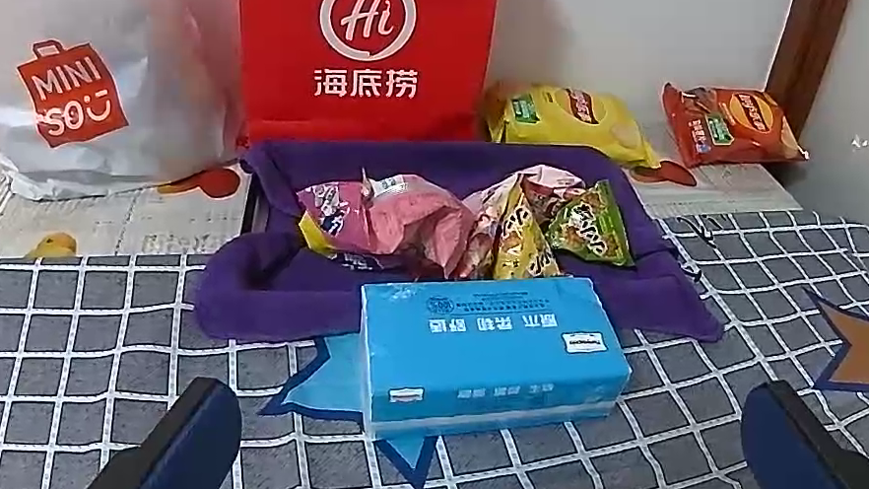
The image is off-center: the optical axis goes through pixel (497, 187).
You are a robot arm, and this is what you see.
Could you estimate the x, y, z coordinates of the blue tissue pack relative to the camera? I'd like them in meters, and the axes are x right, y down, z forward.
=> (-0.014, 0.082, 0.339)
